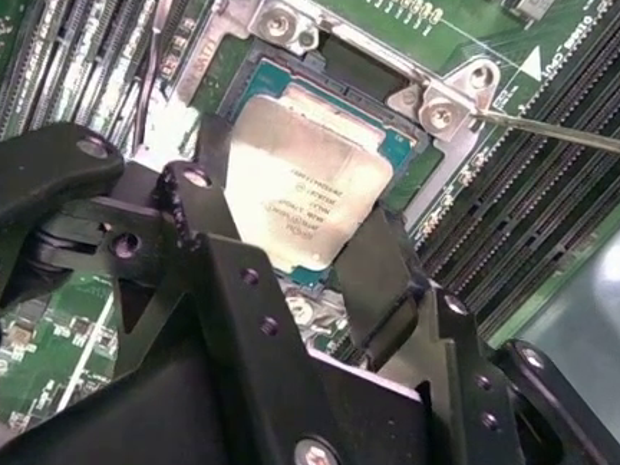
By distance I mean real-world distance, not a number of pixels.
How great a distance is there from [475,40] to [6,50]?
0.113 m

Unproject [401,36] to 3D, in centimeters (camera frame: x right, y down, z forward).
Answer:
(2.2, -4.8, 14.1)

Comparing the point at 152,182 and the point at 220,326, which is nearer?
the point at 220,326

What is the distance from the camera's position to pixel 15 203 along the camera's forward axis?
0.082 meters

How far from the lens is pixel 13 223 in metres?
0.082

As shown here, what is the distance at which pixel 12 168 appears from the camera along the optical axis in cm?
8.8

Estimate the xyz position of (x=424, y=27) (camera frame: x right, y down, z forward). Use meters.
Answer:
(0.028, -0.050, 0.140)

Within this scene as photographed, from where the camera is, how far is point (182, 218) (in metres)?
0.100

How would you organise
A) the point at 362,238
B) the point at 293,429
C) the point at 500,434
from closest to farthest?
1. the point at 293,429
2. the point at 500,434
3. the point at 362,238

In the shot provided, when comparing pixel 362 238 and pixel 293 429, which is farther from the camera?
pixel 362 238

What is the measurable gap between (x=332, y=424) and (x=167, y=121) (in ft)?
0.332

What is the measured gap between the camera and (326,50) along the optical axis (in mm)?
140

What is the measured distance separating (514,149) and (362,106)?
0.139ft

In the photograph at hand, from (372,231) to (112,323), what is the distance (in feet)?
0.299

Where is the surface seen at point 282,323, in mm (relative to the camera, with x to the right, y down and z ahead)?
(-4, 13, 82)

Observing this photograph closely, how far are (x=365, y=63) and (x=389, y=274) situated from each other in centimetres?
5.2

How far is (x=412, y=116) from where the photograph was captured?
14.9 centimetres

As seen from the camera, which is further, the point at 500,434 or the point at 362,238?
the point at 362,238

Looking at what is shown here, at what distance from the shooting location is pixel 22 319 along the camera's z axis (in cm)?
17.9

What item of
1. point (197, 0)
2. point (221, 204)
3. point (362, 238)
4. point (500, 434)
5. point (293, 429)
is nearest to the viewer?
point (293, 429)

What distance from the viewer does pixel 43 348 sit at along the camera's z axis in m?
0.185

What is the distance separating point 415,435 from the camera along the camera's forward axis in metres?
0.088

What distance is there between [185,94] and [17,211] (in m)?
0.071
